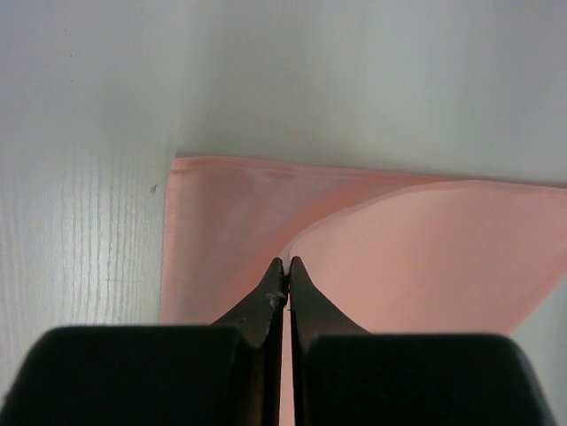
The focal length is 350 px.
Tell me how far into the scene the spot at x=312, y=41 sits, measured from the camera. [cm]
About 23.4 cm.

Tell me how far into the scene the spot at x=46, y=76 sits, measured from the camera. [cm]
About 19.2 cm.

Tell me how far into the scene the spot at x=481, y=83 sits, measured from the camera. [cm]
About 28.4 cm.

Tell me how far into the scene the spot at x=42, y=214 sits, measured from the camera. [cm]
About 20.5 cm.

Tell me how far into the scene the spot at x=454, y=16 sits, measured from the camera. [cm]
About 26.4 cm.

